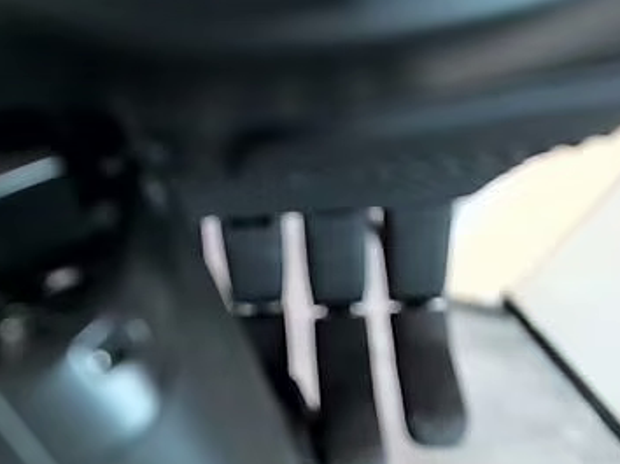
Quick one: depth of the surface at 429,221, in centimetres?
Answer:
13.1 cm
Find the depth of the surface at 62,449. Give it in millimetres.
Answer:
54 mm
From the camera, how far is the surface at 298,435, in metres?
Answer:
0.131 m
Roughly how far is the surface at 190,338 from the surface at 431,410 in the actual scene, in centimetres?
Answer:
9.6 cm
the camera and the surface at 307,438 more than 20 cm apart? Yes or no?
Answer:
no
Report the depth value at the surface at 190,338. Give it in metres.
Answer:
0.064 m
